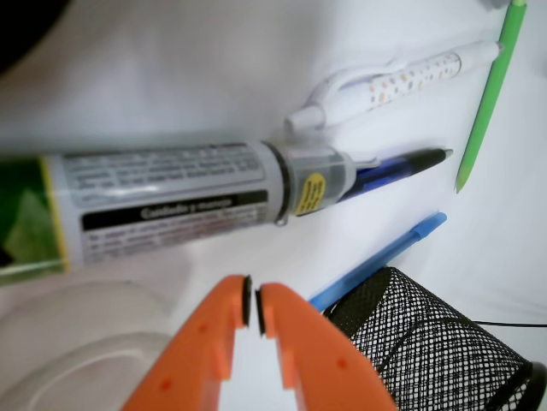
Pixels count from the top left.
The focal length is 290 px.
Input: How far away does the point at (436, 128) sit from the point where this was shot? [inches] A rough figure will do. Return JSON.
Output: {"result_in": 6}
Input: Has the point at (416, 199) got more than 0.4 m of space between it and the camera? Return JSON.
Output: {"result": false}
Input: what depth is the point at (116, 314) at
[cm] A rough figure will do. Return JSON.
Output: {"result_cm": 7}
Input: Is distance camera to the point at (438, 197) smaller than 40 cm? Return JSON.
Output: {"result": true}
